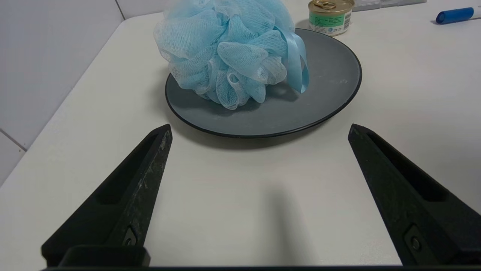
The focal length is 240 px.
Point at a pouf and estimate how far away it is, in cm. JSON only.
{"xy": [229, 52], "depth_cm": 21.0}
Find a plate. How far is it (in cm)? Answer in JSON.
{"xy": [323, 86], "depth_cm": 26.8}
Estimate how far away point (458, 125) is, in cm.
22.1
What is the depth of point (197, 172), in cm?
22.7
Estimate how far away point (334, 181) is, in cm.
20.0
